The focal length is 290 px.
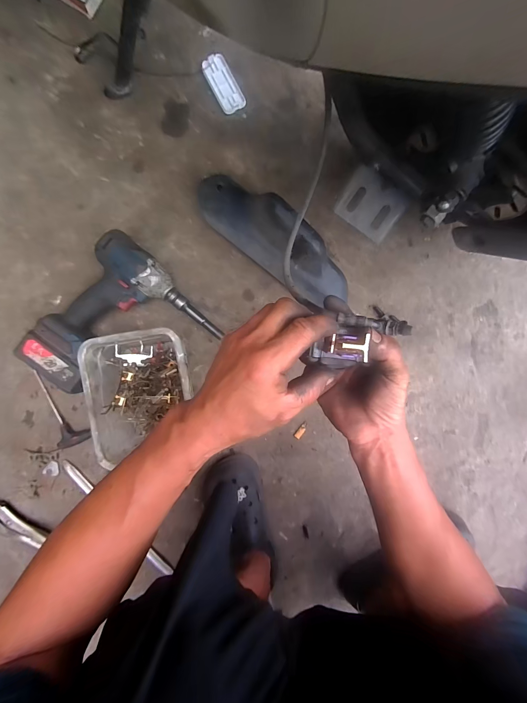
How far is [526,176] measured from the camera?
294 mm

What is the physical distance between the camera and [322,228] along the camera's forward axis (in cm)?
51.8

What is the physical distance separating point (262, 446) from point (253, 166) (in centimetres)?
50.1

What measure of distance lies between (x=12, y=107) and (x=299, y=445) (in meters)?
0.777

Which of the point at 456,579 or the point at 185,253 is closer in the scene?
the point at 456,579

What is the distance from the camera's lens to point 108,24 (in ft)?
1.661

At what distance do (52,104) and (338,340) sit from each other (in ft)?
2.108

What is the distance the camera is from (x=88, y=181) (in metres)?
0.501

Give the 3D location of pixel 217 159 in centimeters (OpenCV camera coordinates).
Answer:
(-8.1, -33.6, 51.0)

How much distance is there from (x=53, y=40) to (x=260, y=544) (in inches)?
35.91

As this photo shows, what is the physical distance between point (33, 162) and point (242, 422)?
2.018 ft

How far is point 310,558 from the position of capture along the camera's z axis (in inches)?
21.29

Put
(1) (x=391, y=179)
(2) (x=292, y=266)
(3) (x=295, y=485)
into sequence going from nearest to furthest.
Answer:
(1) (x=391, y=179) → (2) (x=292, y=266) → (3) (x=295, y=485)

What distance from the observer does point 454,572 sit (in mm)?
272

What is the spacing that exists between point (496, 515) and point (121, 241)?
0.826 meters

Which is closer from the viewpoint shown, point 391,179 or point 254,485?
point 391,179

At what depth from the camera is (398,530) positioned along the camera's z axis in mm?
289

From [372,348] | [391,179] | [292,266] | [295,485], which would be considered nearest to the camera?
[372,348]

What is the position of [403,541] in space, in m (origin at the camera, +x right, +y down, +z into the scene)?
(0.138, 0.187, 0.287)

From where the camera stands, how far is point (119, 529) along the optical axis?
0.218 metres

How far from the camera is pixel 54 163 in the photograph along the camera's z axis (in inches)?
19.91

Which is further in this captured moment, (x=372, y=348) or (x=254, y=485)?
(x=254, y=485)

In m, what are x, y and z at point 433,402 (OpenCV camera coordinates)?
(0.315, 0.095, 0.541)
